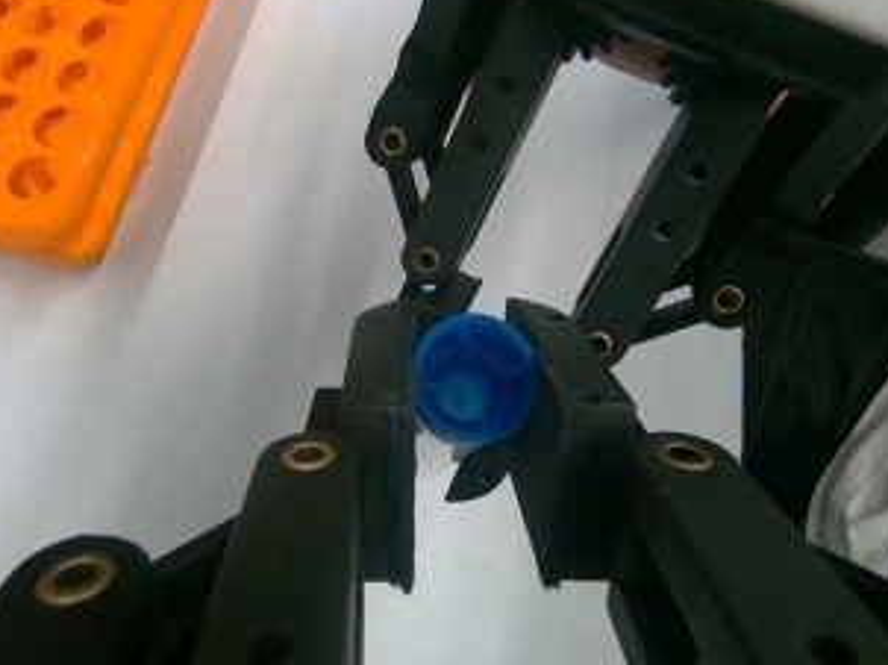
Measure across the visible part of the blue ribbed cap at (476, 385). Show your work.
Physical size ≈ 1.9 cm
Endpoints: (476, 313), (476, 445)
Apparent size = 445 - 313 = 132 px
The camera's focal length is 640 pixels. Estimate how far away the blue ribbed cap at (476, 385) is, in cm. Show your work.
Distance from the camera = focal length × physical size / apparent size = 640 × 1.9 / 132 = 9.2 cm
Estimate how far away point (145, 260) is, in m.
0.27
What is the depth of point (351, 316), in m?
0.27
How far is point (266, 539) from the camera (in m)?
0.06
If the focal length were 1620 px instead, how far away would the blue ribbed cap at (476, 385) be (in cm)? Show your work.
Distance from the camera = focal length × physical size / apparent size = 1620 × 1.9 / 132 = 23.3 cm
